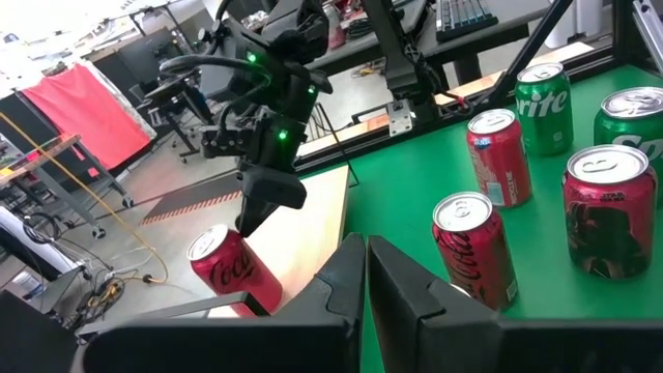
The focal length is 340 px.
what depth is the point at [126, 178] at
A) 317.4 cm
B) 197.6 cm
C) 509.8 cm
C
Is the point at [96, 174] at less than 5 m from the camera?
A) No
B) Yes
B
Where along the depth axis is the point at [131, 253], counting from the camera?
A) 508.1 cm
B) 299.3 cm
B
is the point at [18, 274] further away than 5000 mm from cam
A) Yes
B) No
B
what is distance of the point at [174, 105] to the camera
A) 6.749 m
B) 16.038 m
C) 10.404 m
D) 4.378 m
D
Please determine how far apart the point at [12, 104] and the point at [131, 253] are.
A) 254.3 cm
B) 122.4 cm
A
